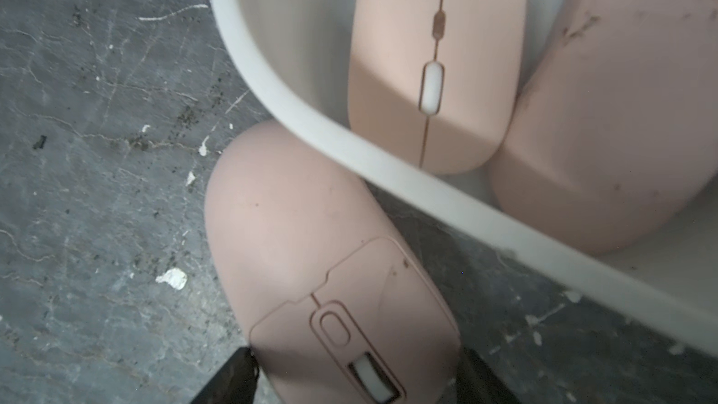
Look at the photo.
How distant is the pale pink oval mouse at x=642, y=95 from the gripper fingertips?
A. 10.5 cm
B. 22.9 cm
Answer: A.
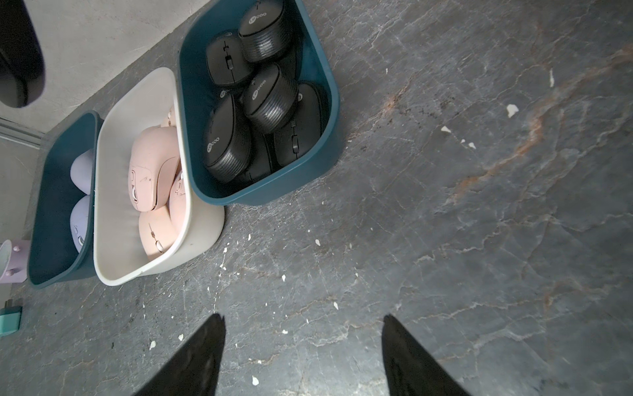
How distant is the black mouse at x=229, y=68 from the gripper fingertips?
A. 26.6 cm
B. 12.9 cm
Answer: A.
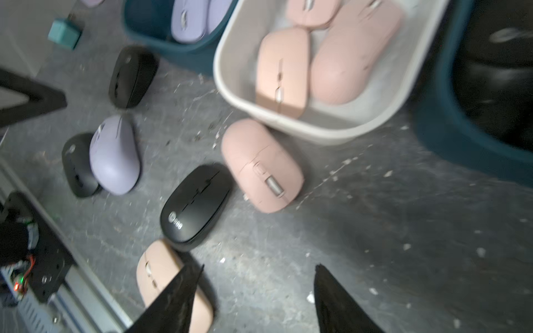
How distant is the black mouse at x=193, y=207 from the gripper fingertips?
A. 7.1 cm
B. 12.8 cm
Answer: B.
